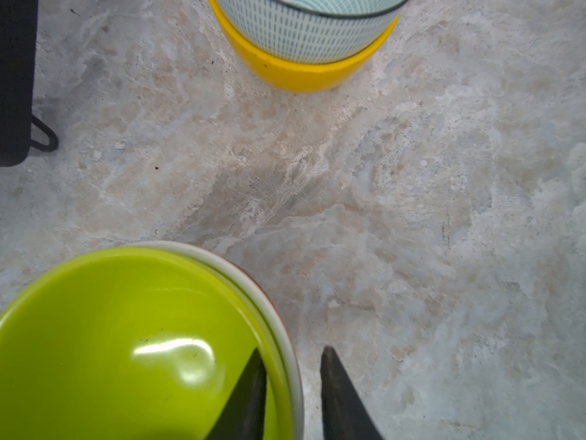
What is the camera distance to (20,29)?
0.15 meters

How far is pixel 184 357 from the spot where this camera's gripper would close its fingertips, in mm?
71

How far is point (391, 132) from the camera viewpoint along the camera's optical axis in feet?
0.64

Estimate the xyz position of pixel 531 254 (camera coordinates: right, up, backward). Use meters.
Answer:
(0.192, -0.026, -0.195)

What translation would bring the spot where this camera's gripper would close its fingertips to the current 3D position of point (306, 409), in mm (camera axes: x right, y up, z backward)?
(7, -71, -75)

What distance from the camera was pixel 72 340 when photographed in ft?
0.36

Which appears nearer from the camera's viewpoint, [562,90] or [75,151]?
[75,151]

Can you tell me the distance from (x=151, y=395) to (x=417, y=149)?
23.0 centimetres

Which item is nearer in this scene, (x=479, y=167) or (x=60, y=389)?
(x=60, y=389)

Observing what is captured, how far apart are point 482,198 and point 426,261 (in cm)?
6.9

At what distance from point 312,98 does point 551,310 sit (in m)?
0.24

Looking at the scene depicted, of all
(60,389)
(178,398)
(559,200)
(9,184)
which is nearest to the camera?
(60,389)

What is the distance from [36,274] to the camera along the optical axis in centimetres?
16.7

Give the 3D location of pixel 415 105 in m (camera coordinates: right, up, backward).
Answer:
(0.100, 0.088, -0.200)

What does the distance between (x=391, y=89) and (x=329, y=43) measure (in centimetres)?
11.0

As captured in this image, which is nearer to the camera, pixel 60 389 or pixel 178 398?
pixel 60 389

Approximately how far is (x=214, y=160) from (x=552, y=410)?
0.31 metres

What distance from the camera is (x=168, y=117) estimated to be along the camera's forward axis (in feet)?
0.60

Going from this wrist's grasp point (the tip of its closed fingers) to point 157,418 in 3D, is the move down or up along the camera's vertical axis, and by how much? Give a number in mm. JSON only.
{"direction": "down", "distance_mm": 43}

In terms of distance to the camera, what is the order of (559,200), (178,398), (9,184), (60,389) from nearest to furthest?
(60,389)
(178,398)
(9,184)
(559,200)

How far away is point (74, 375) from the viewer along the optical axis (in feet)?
0.37

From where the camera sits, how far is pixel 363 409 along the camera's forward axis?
0.212ft

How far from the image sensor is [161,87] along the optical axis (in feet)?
0.61

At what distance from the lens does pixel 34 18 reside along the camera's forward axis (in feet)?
0.53

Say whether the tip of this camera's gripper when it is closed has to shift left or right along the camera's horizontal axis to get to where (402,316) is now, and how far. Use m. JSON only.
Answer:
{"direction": "right", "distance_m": 0.080}

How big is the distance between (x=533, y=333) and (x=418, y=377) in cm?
9.9

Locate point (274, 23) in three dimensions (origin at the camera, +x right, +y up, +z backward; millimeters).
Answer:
(-8, 79, -107)
